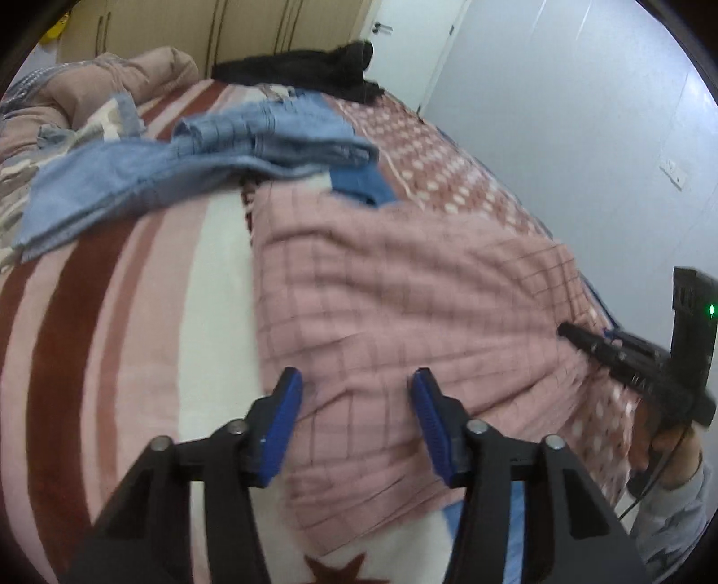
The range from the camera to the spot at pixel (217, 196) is 246 mm.
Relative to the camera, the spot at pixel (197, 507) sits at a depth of 95 mm.
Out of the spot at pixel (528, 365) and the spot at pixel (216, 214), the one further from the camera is the spot at pixel (216, 214).
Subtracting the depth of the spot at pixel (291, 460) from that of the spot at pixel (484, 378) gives 33 mm.
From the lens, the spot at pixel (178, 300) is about 166 mm away.
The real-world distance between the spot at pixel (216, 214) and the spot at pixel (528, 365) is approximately 288 mm.
